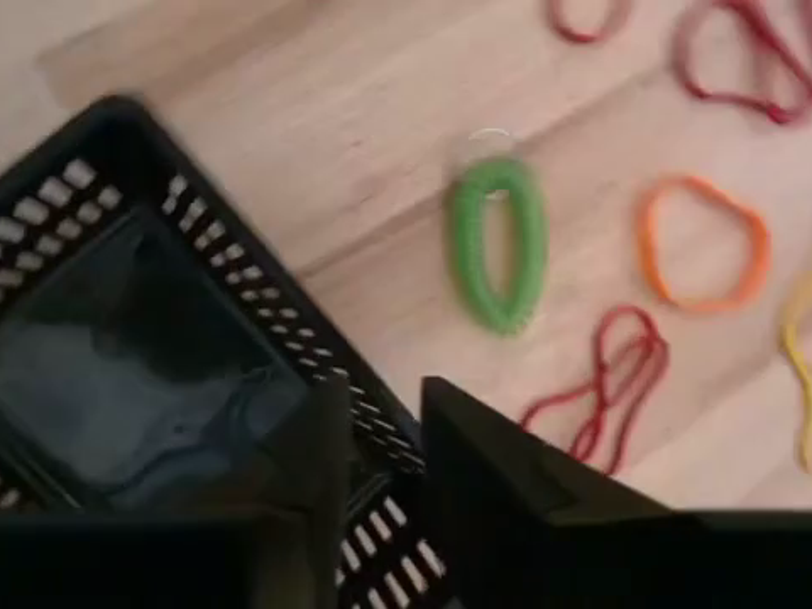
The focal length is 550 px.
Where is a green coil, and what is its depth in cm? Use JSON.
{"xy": [496, 175], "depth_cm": 19.3}
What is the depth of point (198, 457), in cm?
18.0
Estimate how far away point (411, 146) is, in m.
0.187
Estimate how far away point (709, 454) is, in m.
0.236
